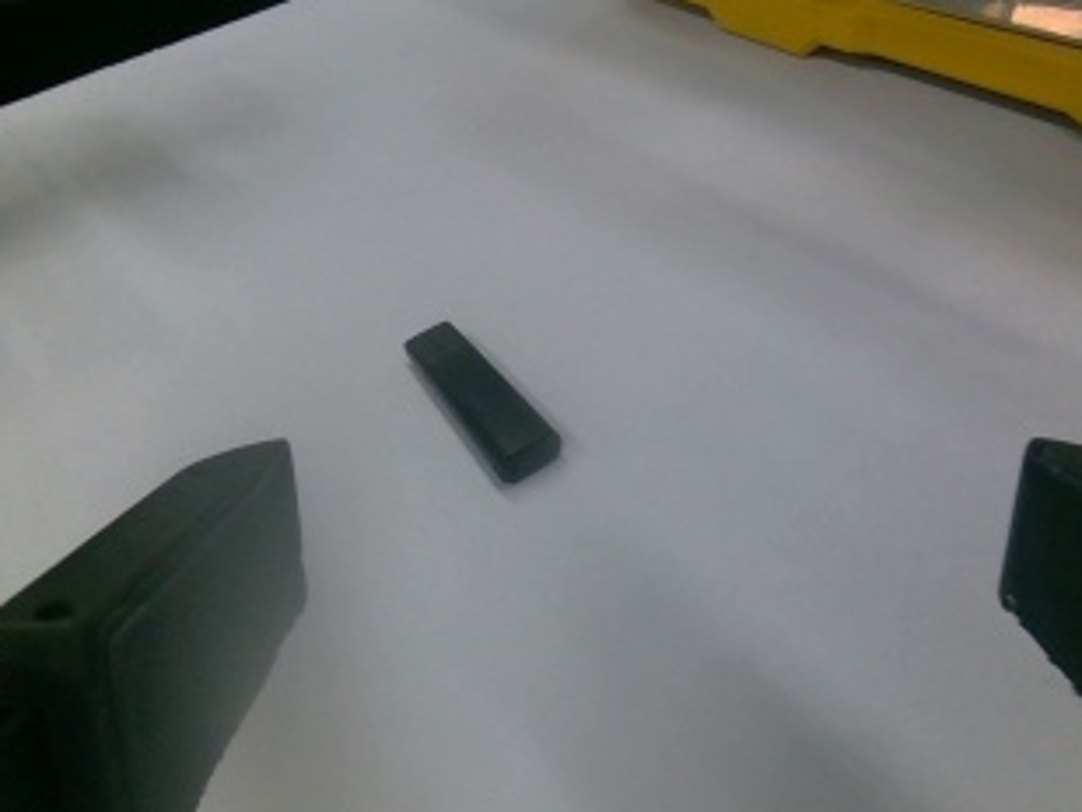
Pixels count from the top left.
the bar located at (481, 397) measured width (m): 0.018
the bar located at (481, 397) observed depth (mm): 204
